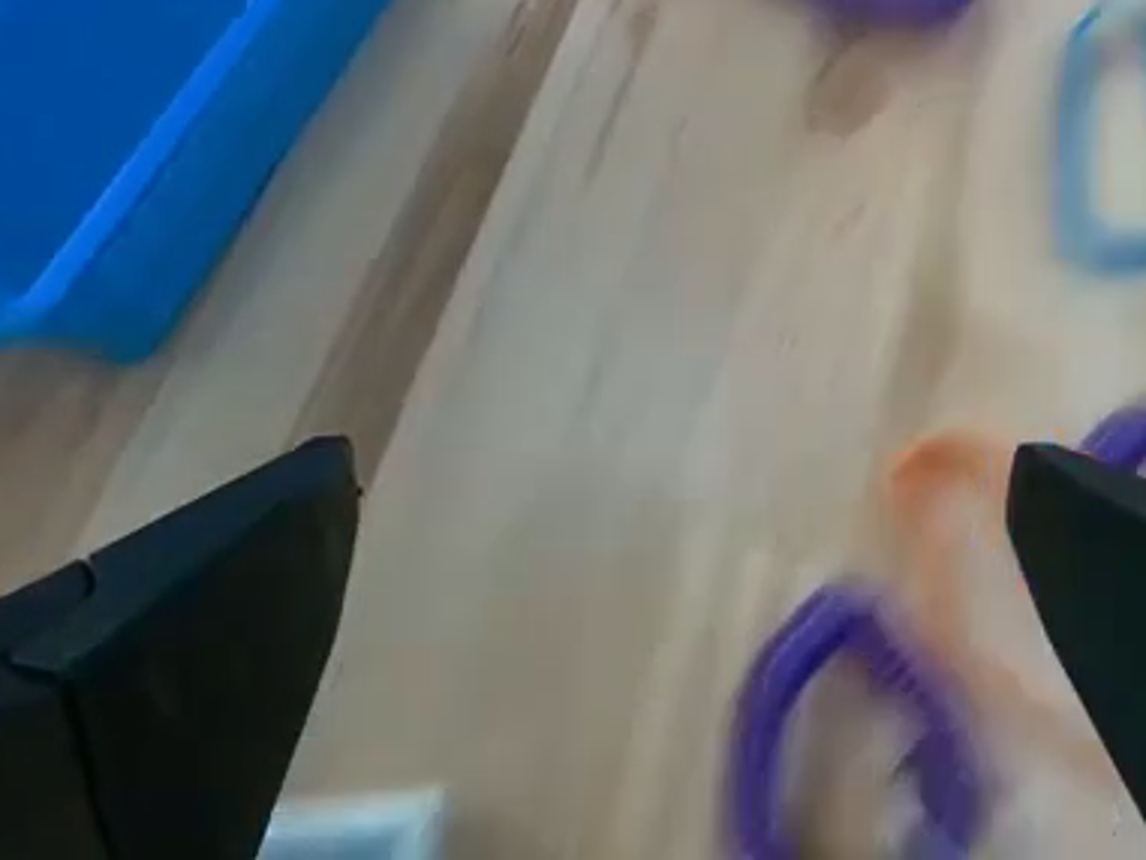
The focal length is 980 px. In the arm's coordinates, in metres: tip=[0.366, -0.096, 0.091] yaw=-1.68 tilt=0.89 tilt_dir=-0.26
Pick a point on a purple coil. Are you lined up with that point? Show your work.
Purple coil: at (834, 629)
Going straight down, the gripper lands at: (571, 635)
Error right in the picture ~ 0.045 m
Error up in the picture ~ 0.001 m
Picture right, in the arm's axes = (cos(yaw), sin(yaw)) = (cos(-1.68), sin(-1.68)) = (-0.109, -0.994)
Picture up, in the arm's axes = (-sin(yaw), cos(yaw)) = (0.994, -0.109)
Move = error right * picture right + error up * picture up = 0.045 * (-0.109, -0.994) + 0.001 * (0.994, -0.109) = (-0.004, -0.045) m
Goal = tip + move = (0.366, -0.096) + (-0.004, -0.045) = (0.362, -0.141) m
Distance to move = sqrt((-0.004)**2 + (-0.045)**2) = 0.045 m
Lined up (within 0.02 m)? 0.045 >= 0.02, so no
